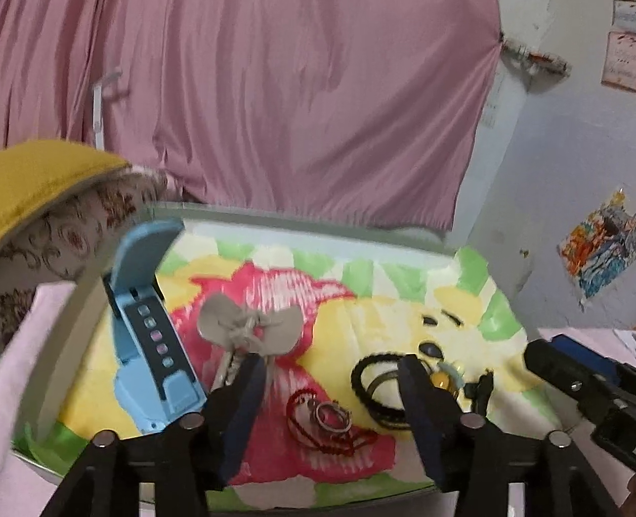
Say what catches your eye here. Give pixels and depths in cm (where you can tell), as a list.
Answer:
- tray [286,499]: 9.2 cm
- grey bow clip [249,327]: 14.0 cm
- silver ring [331,415]
- blue watch [150,325]: 11.1 cm

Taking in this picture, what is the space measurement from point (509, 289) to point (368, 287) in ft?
3.813

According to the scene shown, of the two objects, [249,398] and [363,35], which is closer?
[249,398]

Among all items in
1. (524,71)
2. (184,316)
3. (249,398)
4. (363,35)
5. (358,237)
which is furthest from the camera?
(524,71)

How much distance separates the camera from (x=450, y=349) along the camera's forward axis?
0.227m

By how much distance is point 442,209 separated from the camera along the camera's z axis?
4.321 feet

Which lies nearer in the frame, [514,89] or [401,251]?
[401,251]

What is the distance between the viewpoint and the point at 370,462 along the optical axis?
5.07 inches

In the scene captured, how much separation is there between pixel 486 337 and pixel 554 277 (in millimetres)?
980

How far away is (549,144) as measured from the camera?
965 millimetres

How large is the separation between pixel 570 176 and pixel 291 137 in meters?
1.086

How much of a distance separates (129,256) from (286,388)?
0.381 feet

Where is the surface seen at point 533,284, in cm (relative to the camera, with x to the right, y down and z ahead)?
(84.8, 8.7, 101.4)

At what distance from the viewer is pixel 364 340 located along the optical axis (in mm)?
216

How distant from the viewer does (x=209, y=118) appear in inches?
41.37

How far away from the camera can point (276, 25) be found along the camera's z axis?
2.895ft

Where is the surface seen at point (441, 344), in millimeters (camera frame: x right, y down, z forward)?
(100, 68, 230)

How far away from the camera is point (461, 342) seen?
0.783 ft
